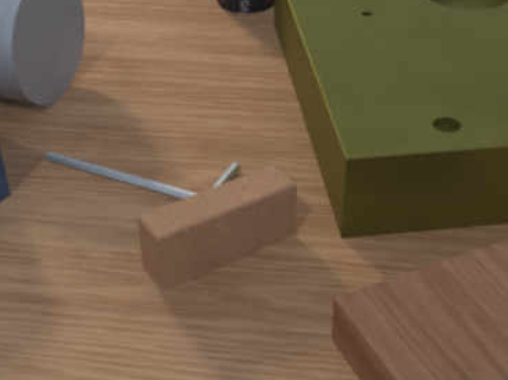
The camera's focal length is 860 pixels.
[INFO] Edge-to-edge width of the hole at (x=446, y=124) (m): 0.010 m
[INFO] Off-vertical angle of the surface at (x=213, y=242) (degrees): 0°
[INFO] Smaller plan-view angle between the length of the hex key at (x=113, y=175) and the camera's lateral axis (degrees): 25°
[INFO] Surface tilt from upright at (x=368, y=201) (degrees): 0°
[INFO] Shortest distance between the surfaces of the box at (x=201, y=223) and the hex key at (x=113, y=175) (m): 0.016 m
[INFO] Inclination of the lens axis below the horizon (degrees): 36°
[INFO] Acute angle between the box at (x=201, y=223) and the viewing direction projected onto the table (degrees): 58°
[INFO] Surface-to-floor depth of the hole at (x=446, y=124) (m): 0.003 m
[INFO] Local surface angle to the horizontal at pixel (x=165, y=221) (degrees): 0°
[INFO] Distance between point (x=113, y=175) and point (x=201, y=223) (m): 0.071 m
